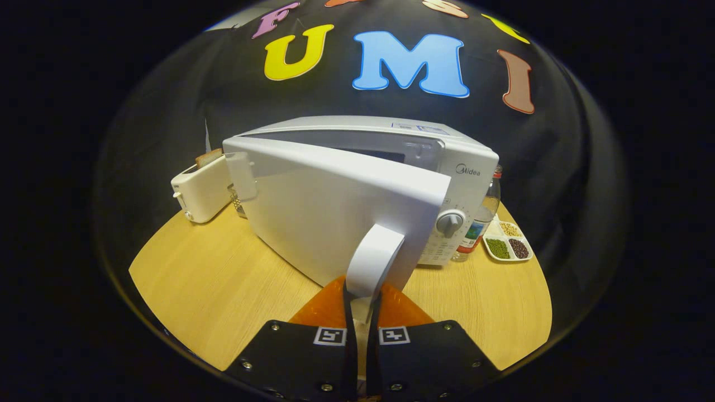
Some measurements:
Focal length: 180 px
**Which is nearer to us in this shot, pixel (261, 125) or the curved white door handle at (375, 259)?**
curved white door handle at (375, 259)

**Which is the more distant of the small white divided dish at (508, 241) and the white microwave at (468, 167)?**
small white divided dish

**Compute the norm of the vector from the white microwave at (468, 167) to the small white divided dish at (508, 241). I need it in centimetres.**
32.3

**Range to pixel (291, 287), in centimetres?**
25.3

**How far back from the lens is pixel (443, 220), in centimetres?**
21.9

